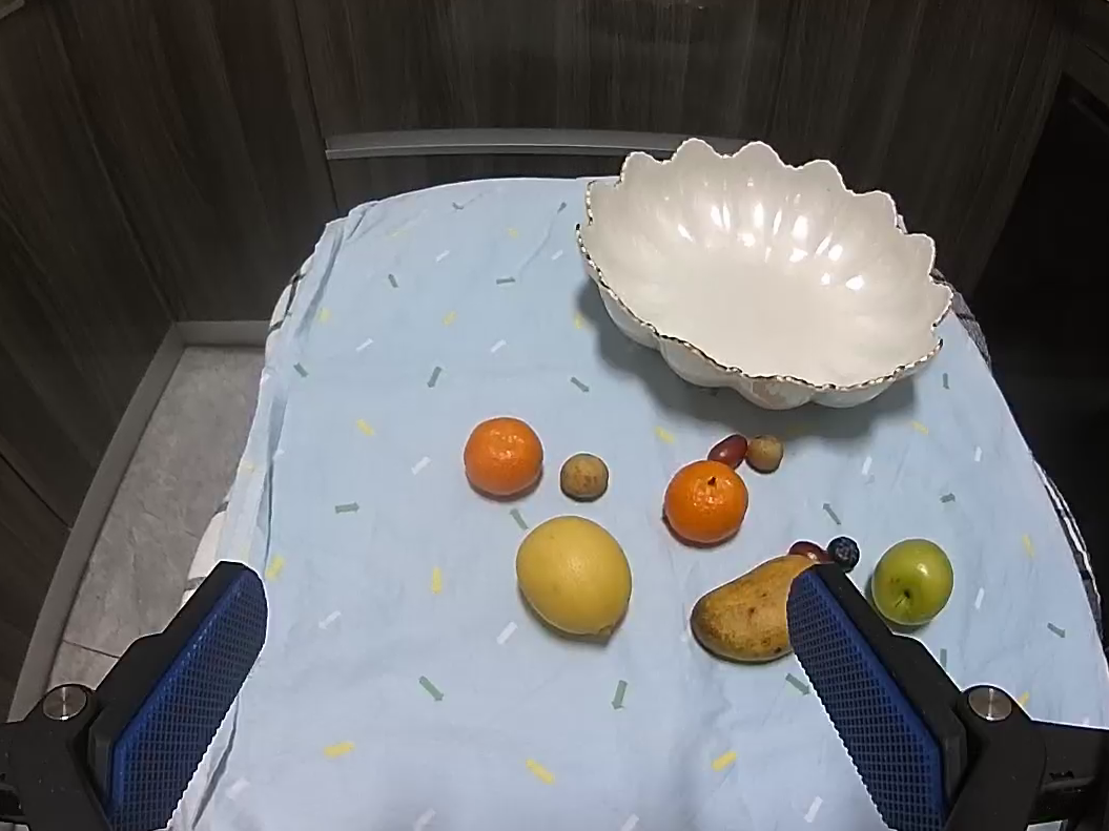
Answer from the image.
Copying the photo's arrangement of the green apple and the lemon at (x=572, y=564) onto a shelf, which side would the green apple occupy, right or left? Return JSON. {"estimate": "right"}
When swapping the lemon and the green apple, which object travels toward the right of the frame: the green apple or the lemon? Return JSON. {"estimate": "the lemon"}
